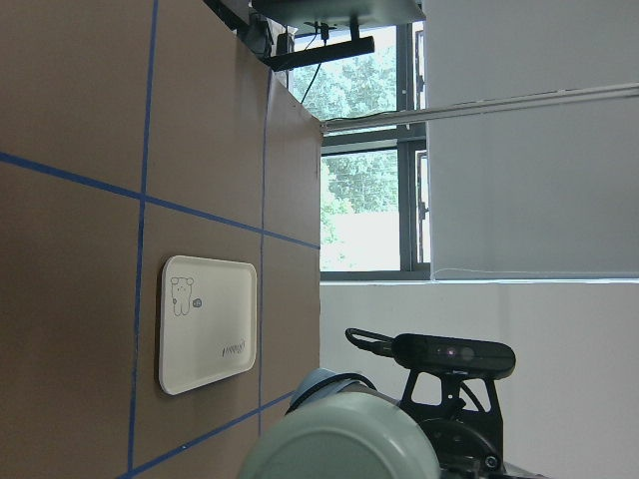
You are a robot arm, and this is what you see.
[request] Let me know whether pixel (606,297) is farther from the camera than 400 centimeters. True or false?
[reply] false
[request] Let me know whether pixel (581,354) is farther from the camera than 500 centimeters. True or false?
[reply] false
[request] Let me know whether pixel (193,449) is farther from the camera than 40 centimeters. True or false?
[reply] true
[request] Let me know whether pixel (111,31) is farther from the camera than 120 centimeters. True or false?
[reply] false
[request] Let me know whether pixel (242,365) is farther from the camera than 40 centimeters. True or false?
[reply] true
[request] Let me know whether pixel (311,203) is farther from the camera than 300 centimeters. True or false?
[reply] false
